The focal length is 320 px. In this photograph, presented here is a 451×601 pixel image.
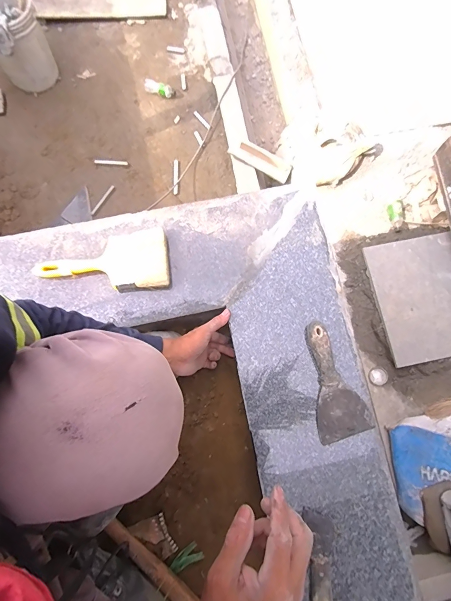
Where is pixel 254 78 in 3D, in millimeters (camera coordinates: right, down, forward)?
(207, -1479, 2318)

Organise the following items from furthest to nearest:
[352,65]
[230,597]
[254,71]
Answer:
[254,71] > [352,65] > [230,597]

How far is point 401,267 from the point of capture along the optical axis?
1.578m

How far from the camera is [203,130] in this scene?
1.963 meters

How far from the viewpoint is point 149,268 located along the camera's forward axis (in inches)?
22.72

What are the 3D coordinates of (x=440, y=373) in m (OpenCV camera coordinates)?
(1.055, 0.358, 1.484)

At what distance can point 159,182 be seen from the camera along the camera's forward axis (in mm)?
1877

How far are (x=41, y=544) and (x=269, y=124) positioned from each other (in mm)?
2357

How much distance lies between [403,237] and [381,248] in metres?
0.221

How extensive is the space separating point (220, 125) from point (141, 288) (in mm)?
1688

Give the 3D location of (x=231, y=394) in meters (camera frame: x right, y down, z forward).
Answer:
(0.012, 0.190, 0.636)

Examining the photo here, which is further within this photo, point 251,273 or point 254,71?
point 254,71

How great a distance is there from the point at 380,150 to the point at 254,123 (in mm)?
827

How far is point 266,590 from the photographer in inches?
9.43

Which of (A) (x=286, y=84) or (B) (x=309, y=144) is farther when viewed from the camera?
(A) (x=286, y=84)

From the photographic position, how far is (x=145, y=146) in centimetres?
195.4

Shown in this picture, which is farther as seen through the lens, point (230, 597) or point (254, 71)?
point (254, 71)

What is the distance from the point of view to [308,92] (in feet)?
6.357

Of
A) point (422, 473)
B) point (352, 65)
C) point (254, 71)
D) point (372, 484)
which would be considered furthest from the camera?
point (254, 71)

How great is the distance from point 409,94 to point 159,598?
255.7 centimetres

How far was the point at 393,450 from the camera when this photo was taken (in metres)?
1.363

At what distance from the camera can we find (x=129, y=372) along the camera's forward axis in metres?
0.230

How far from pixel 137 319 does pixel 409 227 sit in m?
1.673
